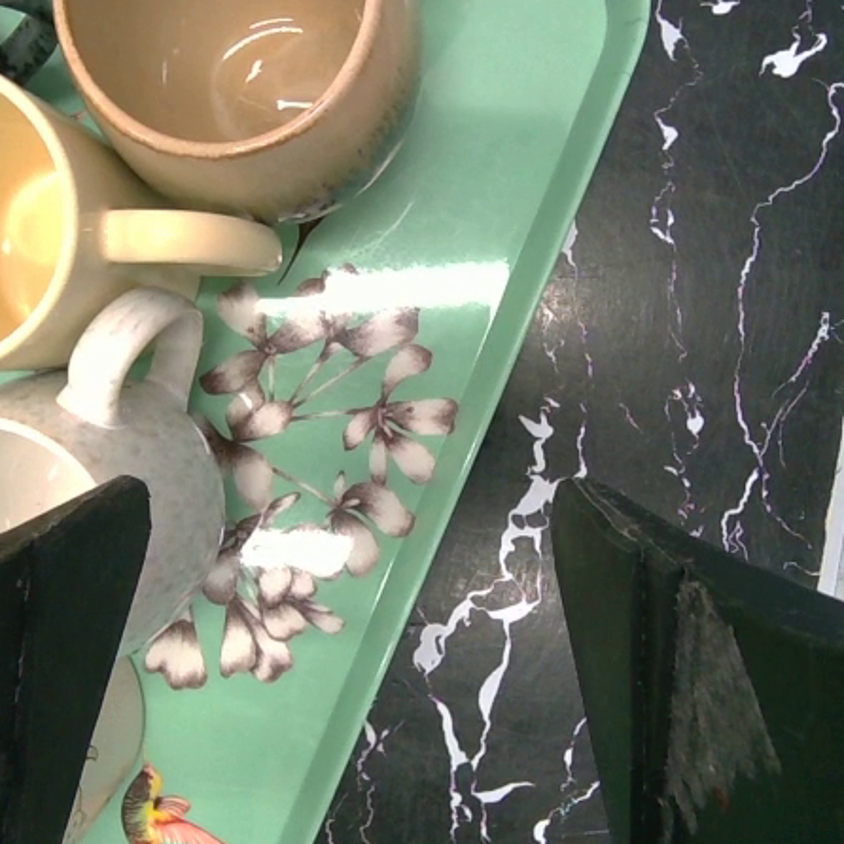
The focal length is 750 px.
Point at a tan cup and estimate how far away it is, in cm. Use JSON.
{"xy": [246, 76], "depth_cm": 26.3}
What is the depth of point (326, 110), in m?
0.184
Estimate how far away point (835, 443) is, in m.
0.269
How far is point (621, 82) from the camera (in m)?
0.246
